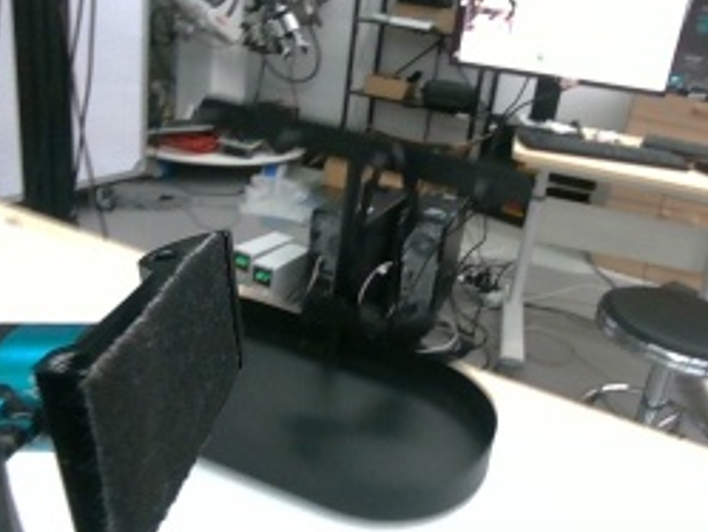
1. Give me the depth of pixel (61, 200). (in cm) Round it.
149 cm
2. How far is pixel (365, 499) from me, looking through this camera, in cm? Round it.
35 cm
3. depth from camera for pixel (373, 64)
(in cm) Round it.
342 cm
